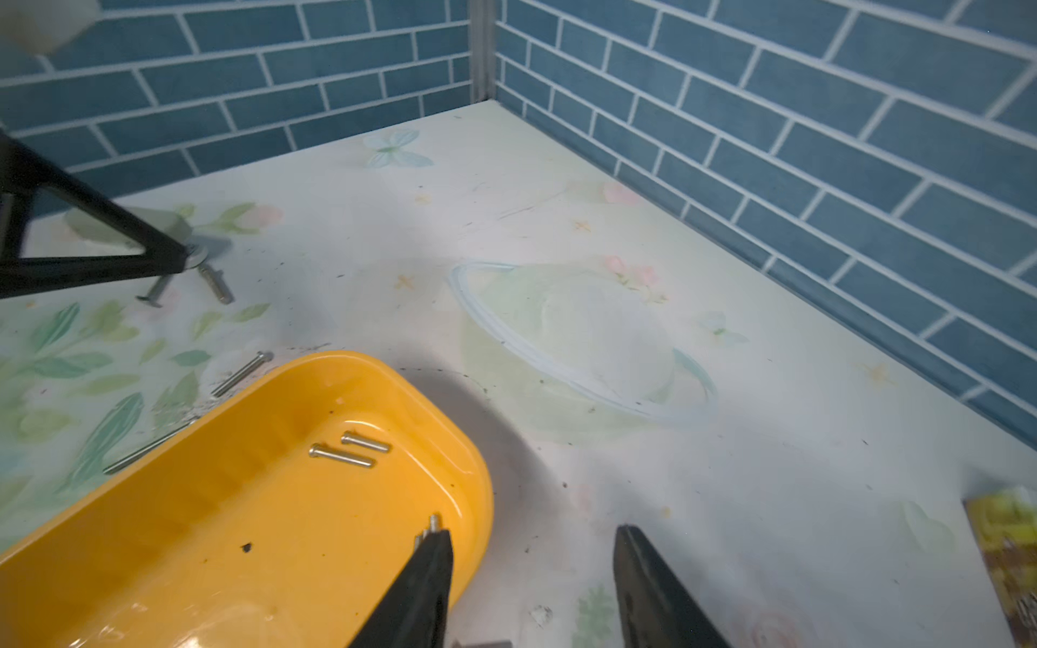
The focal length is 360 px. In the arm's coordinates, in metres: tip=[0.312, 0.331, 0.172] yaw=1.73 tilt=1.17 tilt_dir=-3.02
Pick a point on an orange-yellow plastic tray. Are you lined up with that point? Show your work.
Orange-yellow plastic tray: at (135, 572)
Spot straight below the gripper: (499, 613)
Offset right in the image ≈ -0.204 m
Offset up in the image ≈ 0.012 m
Image right, in the arm's axes = (cos(yaw), sin(yaw)) = (cos(1.73), sin(1.73)) = (-0.159, 0.987)
Image up, in the arm's axes = (-sin(yaw), cos(yaw)) = (-0.987, -0.159)
Move = offset right × image right + offset up × image up = -0.204 × (-0.159, 0.987) + 0.012 × (-0.987, -0.159) = (0.021, -0.203) m
Goal = tip + move = (0.312, 0.331) + (0.021, -0.203) = (0.333, 0.128) m
Length of the move = √(0.021² + (-0.203)²) = 0.204 m
Lined up (within 0.02 m)? 0.204 ≥ 0.02, so no
